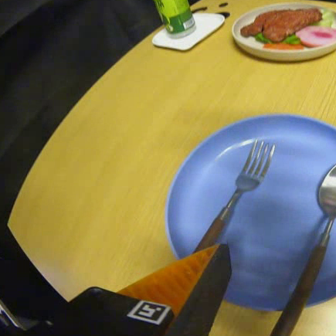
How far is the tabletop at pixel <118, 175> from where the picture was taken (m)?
0.326 m
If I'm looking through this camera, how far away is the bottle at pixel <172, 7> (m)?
0.394 m
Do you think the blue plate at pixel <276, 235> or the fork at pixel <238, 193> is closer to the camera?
the blue plate
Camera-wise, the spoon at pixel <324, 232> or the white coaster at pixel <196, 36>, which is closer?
the spoon
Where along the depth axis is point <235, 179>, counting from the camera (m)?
0.239 m
